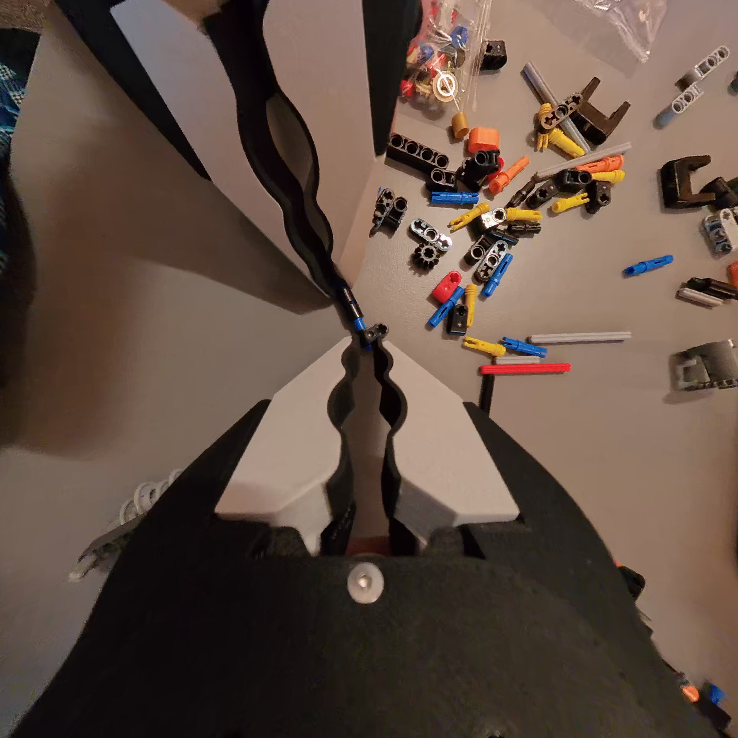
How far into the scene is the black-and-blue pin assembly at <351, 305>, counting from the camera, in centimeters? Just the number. 14.8
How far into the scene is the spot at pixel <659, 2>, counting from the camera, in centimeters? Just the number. 16.1
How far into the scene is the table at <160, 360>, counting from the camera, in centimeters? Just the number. 14.7
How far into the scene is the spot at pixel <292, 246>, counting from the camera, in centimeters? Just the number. 12.3
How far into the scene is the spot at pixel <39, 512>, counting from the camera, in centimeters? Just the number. 14.1
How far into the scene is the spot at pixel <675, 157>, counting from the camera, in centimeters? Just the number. 17.1
